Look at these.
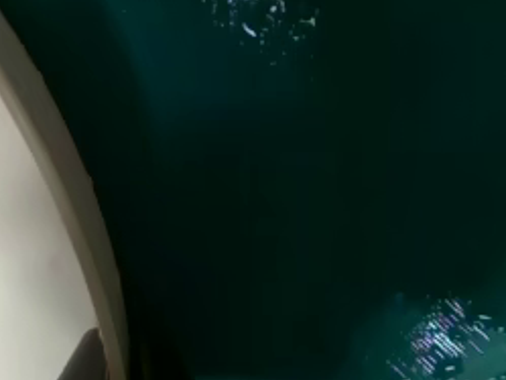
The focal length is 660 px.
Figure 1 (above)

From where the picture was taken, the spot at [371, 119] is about 8.2 cm away.
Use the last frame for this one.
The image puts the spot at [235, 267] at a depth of 9.3 cm.
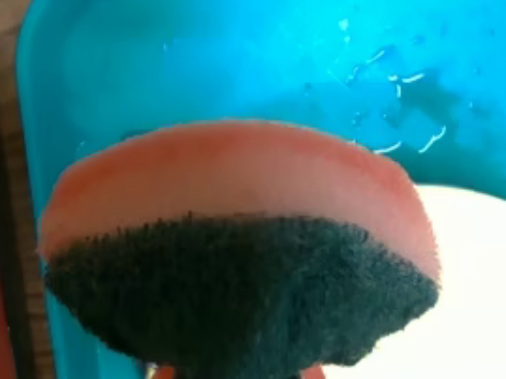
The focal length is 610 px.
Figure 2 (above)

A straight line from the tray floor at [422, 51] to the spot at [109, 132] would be 12.8 cm long.
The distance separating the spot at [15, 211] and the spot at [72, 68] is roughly 6.1 cm.
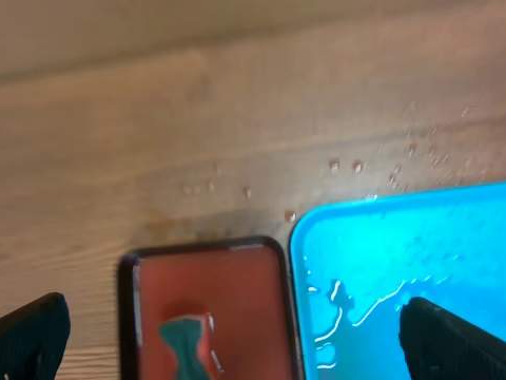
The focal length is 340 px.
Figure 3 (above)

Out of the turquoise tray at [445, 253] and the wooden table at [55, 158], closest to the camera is the turquoise tray.
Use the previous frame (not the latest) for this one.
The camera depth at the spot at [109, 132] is 23.8 cm.
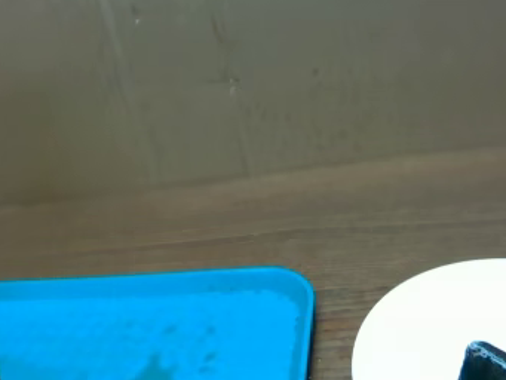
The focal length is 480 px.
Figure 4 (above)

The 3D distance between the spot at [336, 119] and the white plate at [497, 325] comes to 34.1 cm.
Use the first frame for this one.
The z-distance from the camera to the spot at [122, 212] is 9.1 cm.
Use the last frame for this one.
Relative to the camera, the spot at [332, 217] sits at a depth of 51.0 cm.
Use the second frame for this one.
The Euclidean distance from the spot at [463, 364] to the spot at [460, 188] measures 8.0 cm.
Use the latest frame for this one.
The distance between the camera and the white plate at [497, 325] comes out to 32.3 cm.
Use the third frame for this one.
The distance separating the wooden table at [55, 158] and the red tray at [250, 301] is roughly 32.1 cm.
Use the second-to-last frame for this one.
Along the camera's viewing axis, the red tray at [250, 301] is 38.5 cm out.
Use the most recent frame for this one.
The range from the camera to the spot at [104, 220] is 63.3 cm.
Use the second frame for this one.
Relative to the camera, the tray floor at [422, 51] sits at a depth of 24.3 cm.
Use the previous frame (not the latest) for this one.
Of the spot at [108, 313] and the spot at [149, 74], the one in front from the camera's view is the spot at [108, 313].
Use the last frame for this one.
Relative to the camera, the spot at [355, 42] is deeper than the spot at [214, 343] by 19.4 cm.
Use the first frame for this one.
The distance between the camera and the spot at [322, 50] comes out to 8.0 cm.
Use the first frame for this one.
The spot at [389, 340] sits 9.4 cm from the camera.
